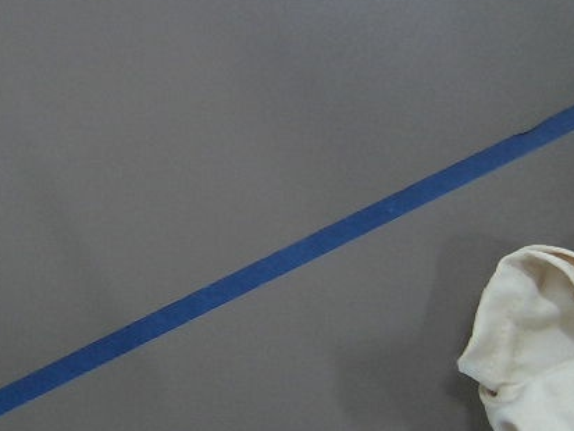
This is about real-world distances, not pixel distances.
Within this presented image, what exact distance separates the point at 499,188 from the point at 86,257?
182mm

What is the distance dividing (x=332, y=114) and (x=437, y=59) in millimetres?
54

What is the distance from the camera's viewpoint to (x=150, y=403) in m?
0.269

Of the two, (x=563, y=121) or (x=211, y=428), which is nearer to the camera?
(x=211, y=428)

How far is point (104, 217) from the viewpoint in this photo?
27.7cm

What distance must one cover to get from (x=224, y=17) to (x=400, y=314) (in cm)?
15.3

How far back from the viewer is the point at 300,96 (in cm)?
28.9

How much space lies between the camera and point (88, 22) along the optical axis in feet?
0.938

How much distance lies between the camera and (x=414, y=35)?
11.64 inches

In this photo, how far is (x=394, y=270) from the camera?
283 mm

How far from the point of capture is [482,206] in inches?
11.38

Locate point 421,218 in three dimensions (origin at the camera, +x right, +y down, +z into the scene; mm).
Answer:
(58, 1, 286)

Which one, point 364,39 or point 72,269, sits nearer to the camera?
point 72,269

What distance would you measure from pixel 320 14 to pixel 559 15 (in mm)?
109

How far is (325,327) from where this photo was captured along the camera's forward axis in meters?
0.278

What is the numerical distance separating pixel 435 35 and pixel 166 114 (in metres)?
0.127

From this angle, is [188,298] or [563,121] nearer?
[188,298]

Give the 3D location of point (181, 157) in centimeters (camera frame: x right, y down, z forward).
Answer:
(-4.7, -2.5, 28.2)

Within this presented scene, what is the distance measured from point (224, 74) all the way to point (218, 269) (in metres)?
0.087

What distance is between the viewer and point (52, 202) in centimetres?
27.6

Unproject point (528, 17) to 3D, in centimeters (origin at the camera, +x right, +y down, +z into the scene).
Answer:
(11.0, -9.1, 30.1)
